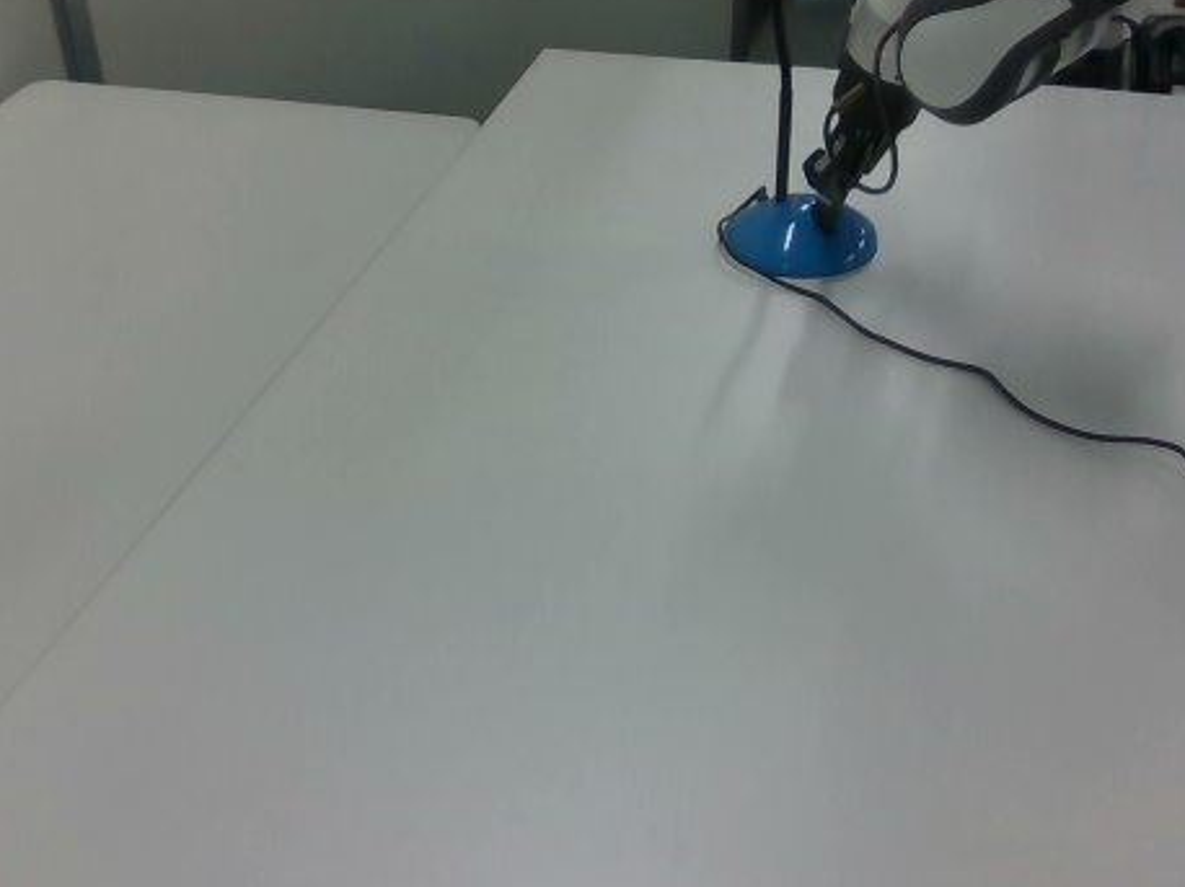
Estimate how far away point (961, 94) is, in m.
1.121
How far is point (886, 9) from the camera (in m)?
1.235
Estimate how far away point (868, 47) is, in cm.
126.5
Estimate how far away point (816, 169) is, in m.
1.344
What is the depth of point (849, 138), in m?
1.331
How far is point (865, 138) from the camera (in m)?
1.347
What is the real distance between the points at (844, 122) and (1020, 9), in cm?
26.4
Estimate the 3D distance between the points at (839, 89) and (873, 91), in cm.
3.7
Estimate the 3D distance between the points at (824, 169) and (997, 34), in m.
0.264
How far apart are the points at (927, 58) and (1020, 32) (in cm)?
6.8
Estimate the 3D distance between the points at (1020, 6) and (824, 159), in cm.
28.7
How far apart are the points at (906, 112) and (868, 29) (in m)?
0.086
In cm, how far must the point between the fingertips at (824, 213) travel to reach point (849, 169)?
7.1
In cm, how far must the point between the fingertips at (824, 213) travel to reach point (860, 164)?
8.5
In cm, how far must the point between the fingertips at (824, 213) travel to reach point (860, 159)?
9.2
